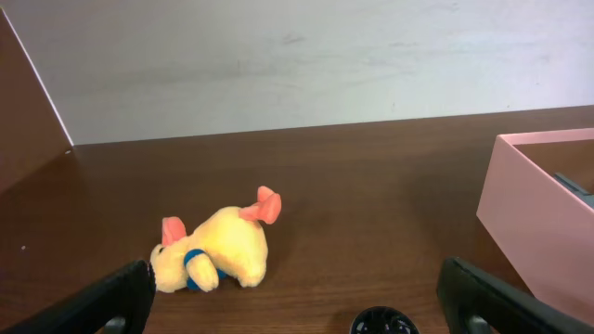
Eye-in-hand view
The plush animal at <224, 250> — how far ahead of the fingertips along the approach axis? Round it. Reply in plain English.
Measured along the approach axis, the fingertips are short of the plush animal at <224, 250> by 6 inches.

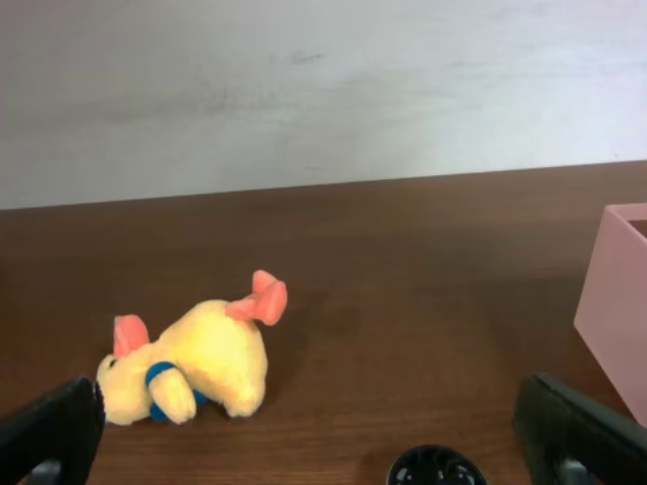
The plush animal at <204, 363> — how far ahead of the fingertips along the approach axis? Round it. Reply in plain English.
Measured along the approach axis, the fingertips are short of the plush animal at <204, 363> by 6 inches.

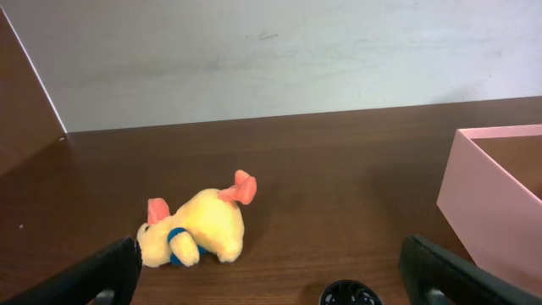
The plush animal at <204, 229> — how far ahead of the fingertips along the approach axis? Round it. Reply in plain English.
Measured along the approach axis, the fingertips are short of the plush animal at <204, 229> by 6 inches.

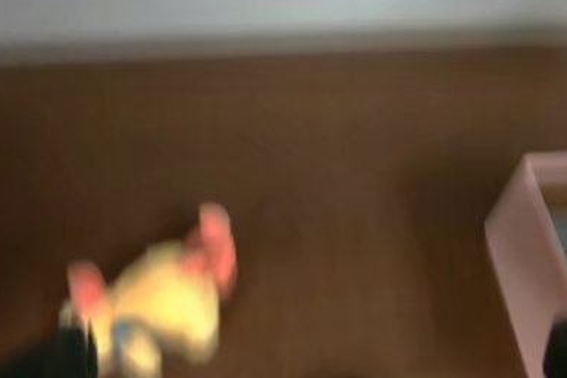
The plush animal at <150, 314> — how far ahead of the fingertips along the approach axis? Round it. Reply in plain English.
Measured along the approach axis, the fingertips are short of the plush animal at <150, 314> by 8 inches.

